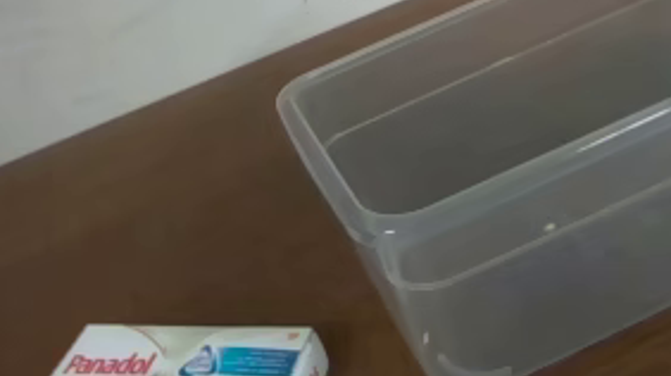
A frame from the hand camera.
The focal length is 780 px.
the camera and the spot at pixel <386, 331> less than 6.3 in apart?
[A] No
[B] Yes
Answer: [A]
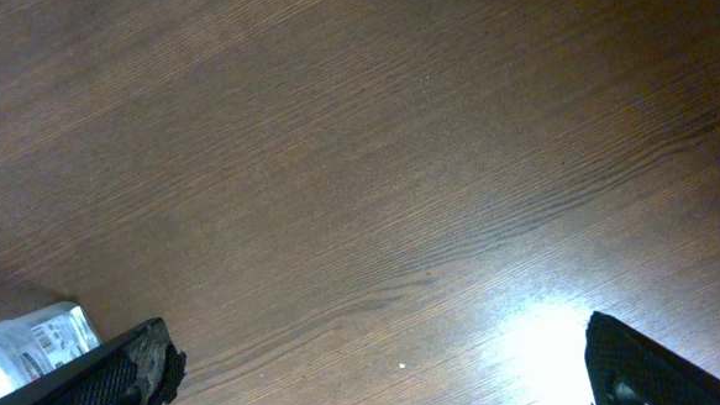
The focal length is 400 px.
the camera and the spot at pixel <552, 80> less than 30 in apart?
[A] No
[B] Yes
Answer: [B]
